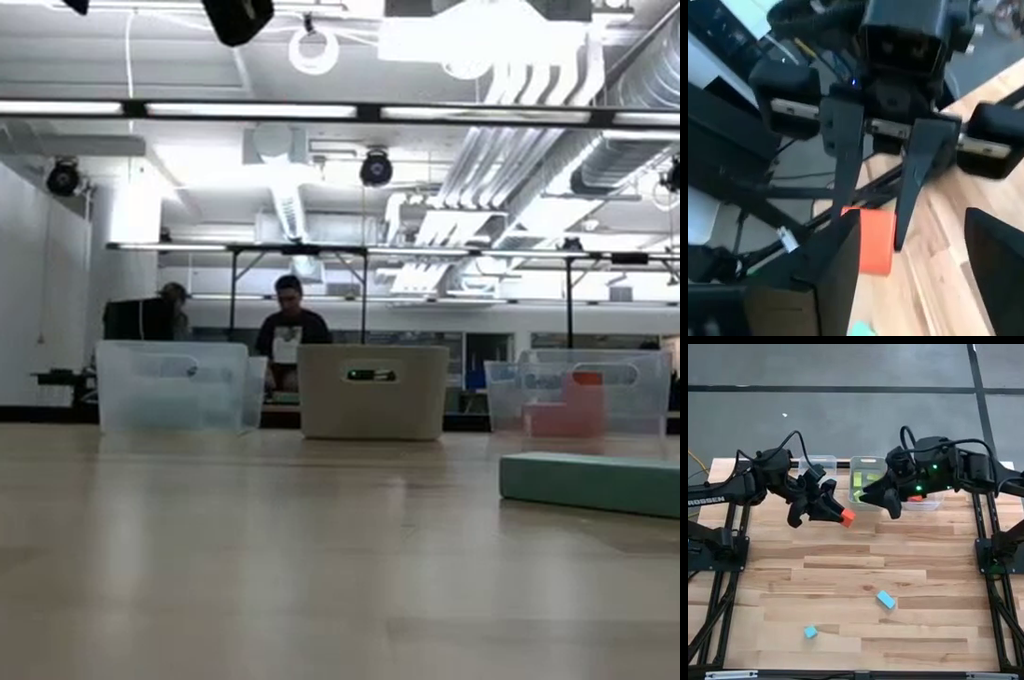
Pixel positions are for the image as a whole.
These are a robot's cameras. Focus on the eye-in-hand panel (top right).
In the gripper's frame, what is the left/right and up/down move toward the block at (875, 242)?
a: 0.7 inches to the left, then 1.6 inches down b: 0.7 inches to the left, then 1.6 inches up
a
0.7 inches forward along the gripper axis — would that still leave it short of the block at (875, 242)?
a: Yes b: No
a
